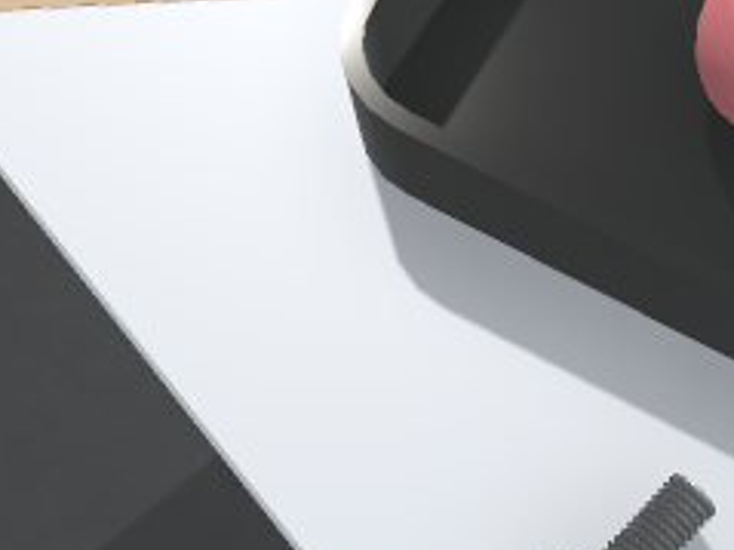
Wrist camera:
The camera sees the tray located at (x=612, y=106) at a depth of 24.8cm.
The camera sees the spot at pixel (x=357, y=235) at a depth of 24.7cm.
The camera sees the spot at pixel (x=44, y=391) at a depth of 116.8cm.
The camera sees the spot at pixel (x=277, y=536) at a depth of 105.2cm.
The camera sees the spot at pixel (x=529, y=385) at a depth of 22.2cm.
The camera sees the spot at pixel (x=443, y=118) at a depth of 25.4cm.
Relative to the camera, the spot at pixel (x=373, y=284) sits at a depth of 24.0cm.
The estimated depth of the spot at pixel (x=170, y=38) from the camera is 28.1cm.
